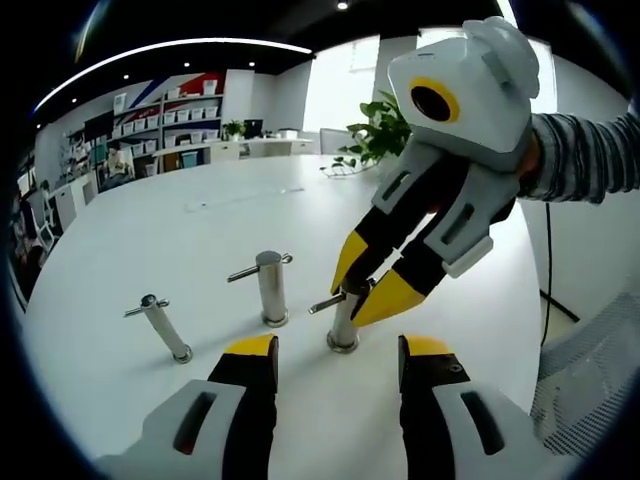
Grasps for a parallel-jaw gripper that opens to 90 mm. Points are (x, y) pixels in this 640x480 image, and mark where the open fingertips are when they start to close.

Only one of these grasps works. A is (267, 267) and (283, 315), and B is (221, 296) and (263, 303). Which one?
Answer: A

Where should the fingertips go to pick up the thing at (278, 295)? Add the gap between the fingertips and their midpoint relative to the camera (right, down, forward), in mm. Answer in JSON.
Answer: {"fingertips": [[222, 300], [304, 290]], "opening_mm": 65, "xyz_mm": [-53, 38, 152]}

